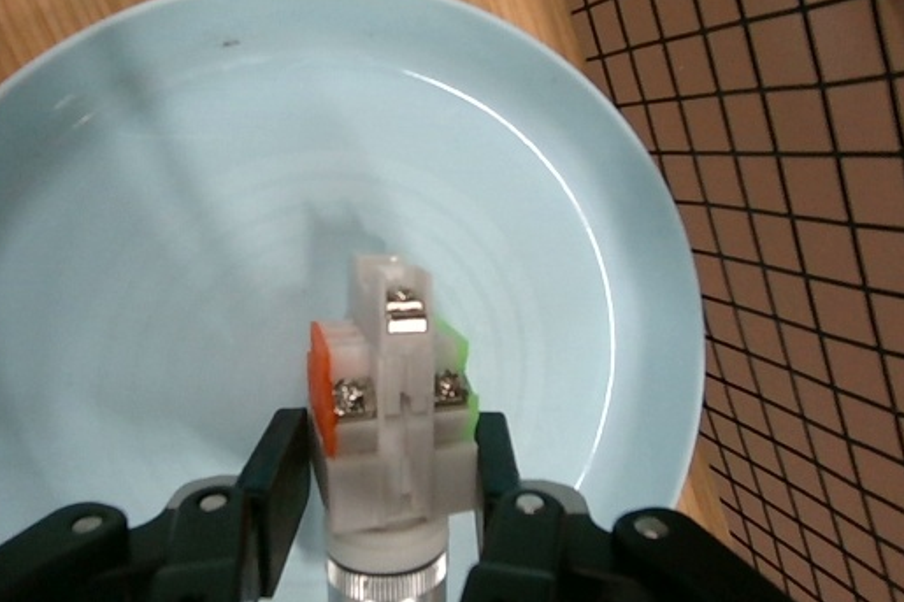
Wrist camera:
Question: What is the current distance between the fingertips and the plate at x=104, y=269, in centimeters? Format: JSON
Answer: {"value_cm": 8.1}

